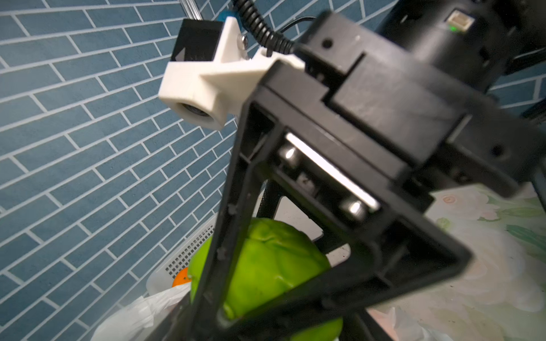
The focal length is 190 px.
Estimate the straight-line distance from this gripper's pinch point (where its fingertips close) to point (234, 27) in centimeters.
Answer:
13.1

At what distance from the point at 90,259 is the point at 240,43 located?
0.58m

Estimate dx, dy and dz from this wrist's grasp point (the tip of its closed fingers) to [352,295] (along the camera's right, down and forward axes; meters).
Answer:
(0.026, -0.021, -0.039)

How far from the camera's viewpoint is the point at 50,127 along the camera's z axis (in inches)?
16.25

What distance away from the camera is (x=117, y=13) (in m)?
0.51

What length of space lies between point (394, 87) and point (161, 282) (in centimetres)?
59.5

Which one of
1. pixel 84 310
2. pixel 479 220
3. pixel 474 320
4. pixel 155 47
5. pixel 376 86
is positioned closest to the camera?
pixel 376 86

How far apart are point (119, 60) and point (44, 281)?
517mm

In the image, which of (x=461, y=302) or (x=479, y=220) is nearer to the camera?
(x=461, y=302)

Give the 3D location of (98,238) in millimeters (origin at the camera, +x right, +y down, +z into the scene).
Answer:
(-407, 117, 464)

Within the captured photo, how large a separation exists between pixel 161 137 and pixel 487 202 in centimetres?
80.0

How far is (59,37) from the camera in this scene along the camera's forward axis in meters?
0.43

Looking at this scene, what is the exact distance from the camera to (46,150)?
40.7 centimetres

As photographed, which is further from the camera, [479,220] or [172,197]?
[172,197]

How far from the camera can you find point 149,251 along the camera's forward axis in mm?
544

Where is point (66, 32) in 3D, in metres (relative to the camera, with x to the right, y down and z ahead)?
(-0.451, -0.329, 0.436)

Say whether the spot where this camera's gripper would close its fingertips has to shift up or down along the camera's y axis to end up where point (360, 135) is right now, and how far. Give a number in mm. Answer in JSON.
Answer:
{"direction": "up", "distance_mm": 63}

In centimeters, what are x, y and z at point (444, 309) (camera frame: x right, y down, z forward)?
(26.8, 17.1, 28.5)

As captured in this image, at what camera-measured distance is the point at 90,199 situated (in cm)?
45.6

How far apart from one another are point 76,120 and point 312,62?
604 mm

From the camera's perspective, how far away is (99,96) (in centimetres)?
47.4

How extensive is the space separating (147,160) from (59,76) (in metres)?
0.23

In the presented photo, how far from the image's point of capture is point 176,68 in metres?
0.10

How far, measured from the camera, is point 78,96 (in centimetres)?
44.7

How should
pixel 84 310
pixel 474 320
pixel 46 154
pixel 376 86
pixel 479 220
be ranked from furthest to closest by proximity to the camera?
pixel 84 310 → pixel 46 154 → pixel 479 220 → pixel 474 320 → pixel 376 86

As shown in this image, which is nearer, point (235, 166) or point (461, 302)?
point (235, 166)

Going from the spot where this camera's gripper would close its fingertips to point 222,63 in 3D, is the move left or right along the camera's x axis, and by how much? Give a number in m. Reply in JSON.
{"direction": "left", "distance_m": 0.021}
